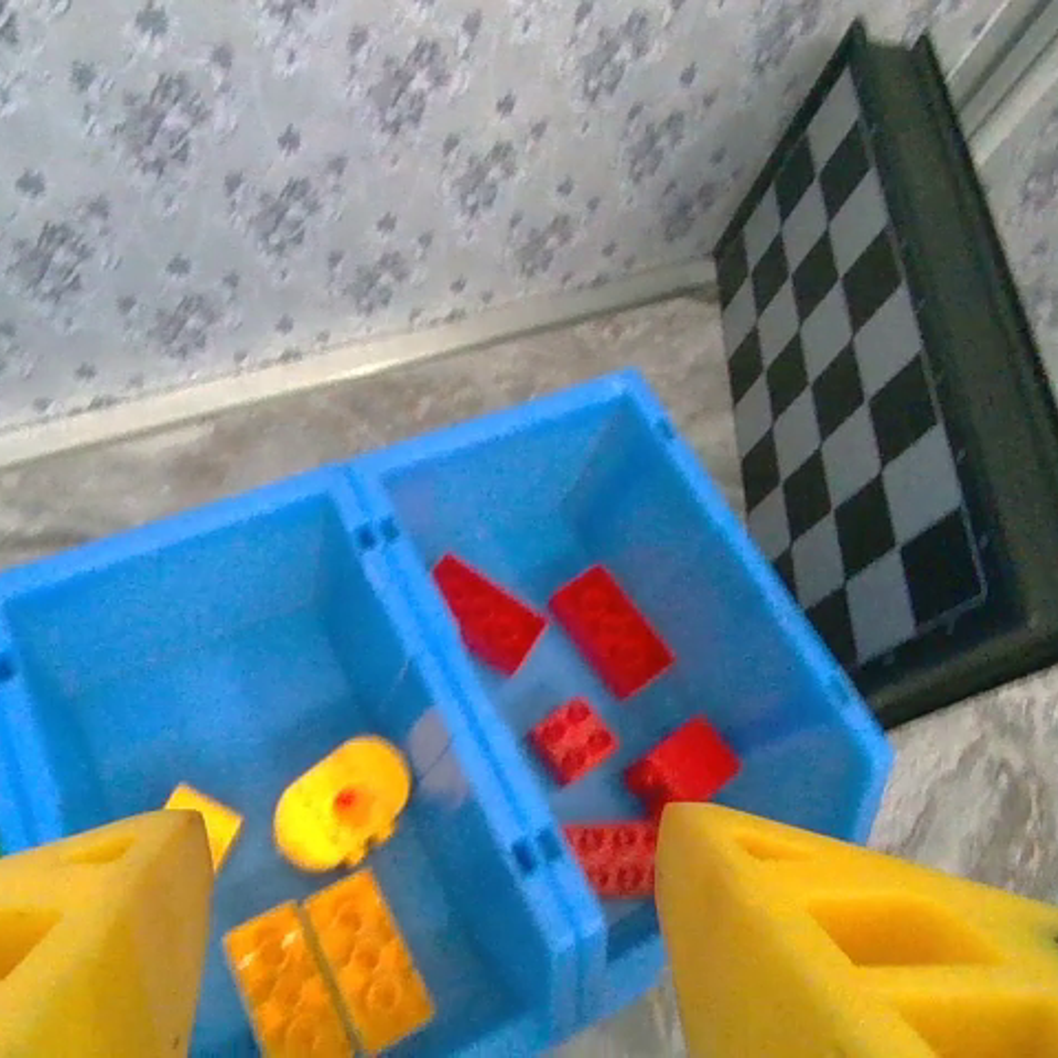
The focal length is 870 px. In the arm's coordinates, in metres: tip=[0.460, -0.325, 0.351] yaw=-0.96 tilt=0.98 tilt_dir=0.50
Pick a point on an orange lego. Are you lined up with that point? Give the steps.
Orange lego: pixel (287, 997)
Going straight down, the gripper lands at: (303, 982)
Offset right in the image ≈ -0.006 m
Offset up in the image ≈ -0.005 m
Image right, in the arm's axes = (cos(yaw), sin(yaw)) = (cos(-0.96), sin(-0.96)) = (0.574, -0.819)
Image up, in the arm's axes = (-sin(yaw), cos(yaw)) = (0.819, 0.574)
Move = offset right × image right + offset up × image up = -0.006 × (0.574, -0.819) + (-0.005) × (0.819, 0.574) = (-0.008, 0.002) m
Target = tip + move = (0.460, -0.325) + (-0.008, 0.002) = (0.452, -0.323) m
Distance to move = √((-0.008)² + 0.002²) = 0.008 m
Lined up (within 0.02 m)? 0.008 < 0.02, so yes
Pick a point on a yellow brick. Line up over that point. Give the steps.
Yellow brick: pixel (380, 986)
Going straight down, the gripper lands at: (303, 982)
Offset right in the image ≈ 0.031 m
Offset up in the image ≈ -0.001 m
Image right, in the arm's axes = (cos(yaw), sin(yaw)) = (cos(-0.96), sin(-0.96)) = (0.574, -0.819)
Image up, in the arm's axes = (-sin(yaw), cos(yaw)) = (0.819, 0.574)
Move = offset right × image right + offset up × image up = 0.031 × (0.574, -0.819) + (-0.001) × (0.819, 0.574) = (0.017, -0.026) m
Target = tip + move = (0.460, -0.325) + (0.017, -0.026) = (0.477, -0.351) m
Distance to move = √(0.017² + (-0.026)²) = 0.031 m
Already lined up (within 0.02 m)? 0.031 ≥ 0.02, so no
